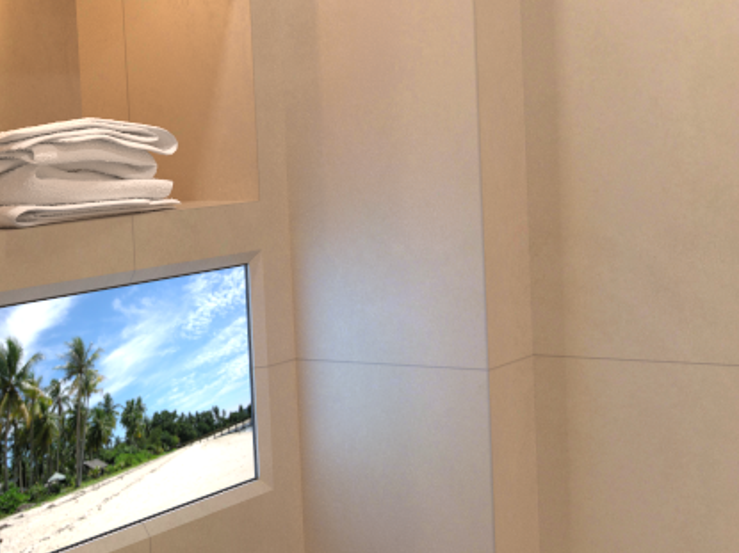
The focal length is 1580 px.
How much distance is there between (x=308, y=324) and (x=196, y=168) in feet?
1.05

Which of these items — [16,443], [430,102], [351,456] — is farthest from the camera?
[351,456]

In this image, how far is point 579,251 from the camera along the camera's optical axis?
2.54 m

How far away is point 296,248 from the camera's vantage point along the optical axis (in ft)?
8.73

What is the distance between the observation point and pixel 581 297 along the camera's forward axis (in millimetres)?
2545

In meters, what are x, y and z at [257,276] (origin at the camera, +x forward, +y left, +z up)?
(2.60, 0.18, 0.00)

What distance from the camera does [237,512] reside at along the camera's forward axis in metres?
2.57

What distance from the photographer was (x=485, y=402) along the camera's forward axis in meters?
2.49

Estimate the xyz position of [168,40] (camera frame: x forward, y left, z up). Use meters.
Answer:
(2.66, 0.33, 0.40)

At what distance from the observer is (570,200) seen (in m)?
2.54

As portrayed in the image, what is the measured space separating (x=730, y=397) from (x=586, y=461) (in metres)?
0.28

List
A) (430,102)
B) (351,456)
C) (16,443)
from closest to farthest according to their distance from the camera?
1. (16,443)
2. (430,102)
3. (351,456)

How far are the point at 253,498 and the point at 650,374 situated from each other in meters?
0.68

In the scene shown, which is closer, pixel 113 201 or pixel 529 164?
pixel 113 201

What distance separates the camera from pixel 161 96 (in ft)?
8.81

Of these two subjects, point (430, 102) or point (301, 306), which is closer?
point (430, 102)

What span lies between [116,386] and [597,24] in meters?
0.93

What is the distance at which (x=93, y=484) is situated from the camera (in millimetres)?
2321

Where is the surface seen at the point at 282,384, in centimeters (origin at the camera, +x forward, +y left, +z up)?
(266, 14, -18)

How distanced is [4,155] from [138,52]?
58 centimetres

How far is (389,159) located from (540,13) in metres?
0.34

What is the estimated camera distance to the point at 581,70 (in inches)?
98.4

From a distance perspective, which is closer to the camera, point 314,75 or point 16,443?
point 16,443
